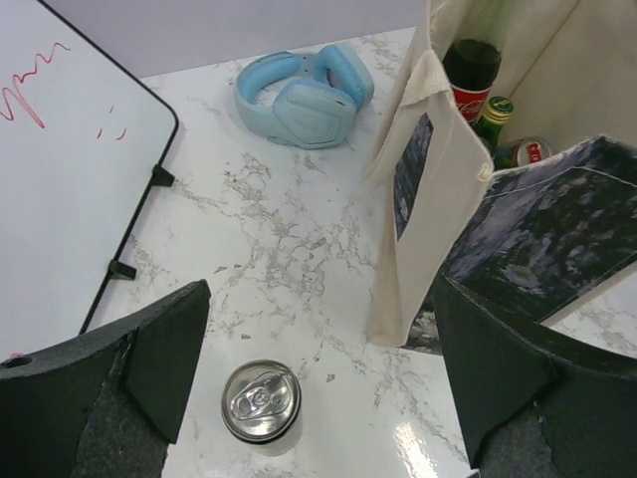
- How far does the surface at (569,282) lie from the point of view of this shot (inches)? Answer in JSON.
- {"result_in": 11.6}
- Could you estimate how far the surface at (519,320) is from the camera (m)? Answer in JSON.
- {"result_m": 0.102}
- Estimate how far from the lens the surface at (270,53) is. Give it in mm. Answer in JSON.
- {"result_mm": 707}
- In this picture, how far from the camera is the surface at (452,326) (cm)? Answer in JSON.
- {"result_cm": 12.7}
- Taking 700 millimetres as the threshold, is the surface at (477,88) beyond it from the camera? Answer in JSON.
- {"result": false}
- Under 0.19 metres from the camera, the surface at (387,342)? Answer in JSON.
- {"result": false}
